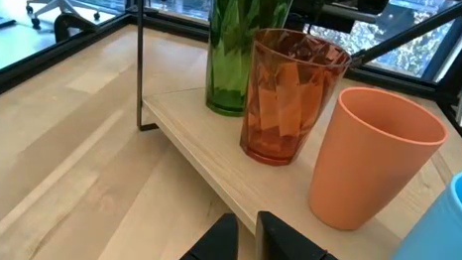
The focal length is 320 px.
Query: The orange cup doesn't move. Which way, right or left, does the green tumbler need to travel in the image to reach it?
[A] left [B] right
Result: B
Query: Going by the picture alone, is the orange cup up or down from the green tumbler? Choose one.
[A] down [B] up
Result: A
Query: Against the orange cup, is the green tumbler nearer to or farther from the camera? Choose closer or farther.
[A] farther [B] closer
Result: A
